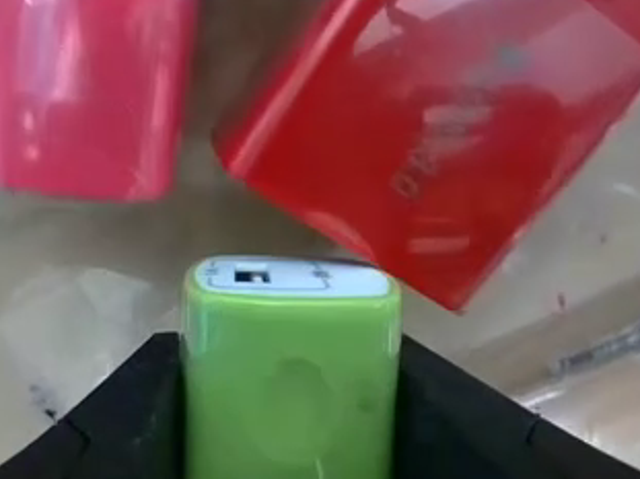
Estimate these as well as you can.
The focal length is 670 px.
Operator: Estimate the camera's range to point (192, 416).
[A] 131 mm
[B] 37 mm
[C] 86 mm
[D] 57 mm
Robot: [C] 86 mm
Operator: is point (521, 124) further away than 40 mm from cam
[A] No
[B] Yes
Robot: [B] Yes
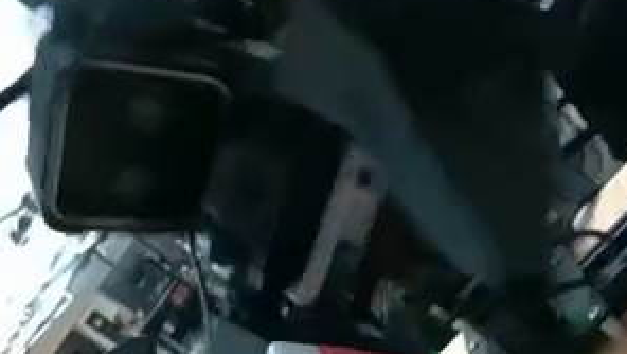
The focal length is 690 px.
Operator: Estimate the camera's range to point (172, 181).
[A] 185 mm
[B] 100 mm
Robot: [A] 185 mm
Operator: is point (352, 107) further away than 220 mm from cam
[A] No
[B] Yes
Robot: [A] No
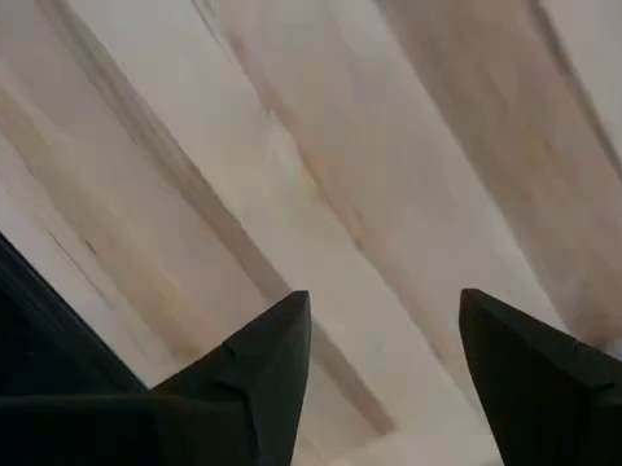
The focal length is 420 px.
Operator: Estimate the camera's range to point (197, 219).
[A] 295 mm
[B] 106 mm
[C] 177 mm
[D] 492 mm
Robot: [C] 177 mm
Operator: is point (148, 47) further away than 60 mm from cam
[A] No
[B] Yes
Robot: [B] Yes
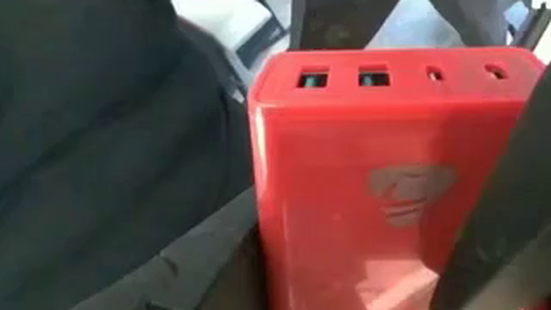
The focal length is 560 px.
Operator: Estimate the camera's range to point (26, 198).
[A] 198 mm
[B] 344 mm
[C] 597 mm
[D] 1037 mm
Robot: [C] 597 mm
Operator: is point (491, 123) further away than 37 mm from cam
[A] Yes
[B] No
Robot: [A] Yes
